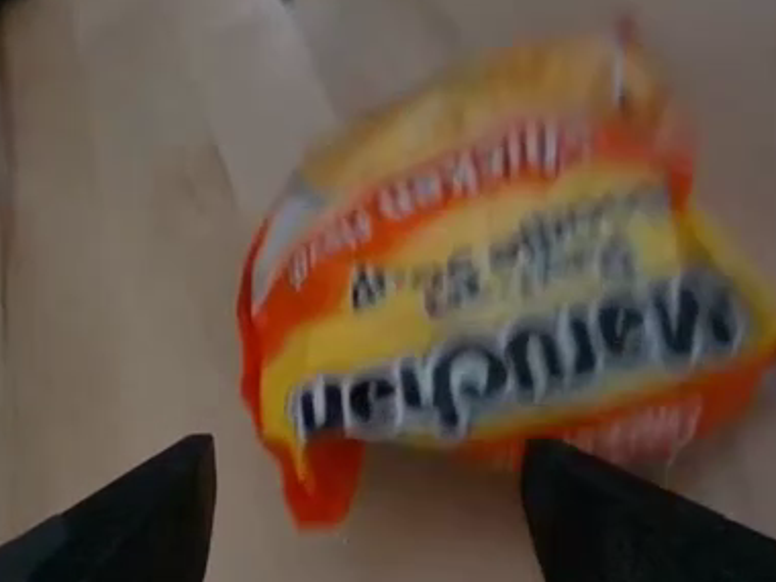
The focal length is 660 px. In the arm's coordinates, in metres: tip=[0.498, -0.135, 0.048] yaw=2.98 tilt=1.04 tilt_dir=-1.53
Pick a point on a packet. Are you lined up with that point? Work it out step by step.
Packet: pixel (501, 297)
Spot straight below the gripper: (439, 571)
Offset right in the image ≈ 0.024 m
Offset up in the image ≈ 0.030 m
Image right, in the arm's axes = (cos(yaw), sin(yaw)) = (cos(2.98), sin(2.98)) = (-0.987, 0.161)
Image up, in the arm's axes = (-sin(yaw), cos(yaw)) = (-0.161, -0.987)
Move = offset right * image right + offset up * image up = 0.024 * (-0.987, 0.161) + 0.030 * (-0.161, -0.987) = (-0.029, -0.026) m
Target = tip + move = (0.498, -0.135) + (-0.029, -0.026) = (0.469, -0.161) m
Length of the move = sqrt((-0.029)^2 + (-0.026)^2) = 0.039 m
Lined up (within 0.02 m)? 0.039 >= 0.02, so no
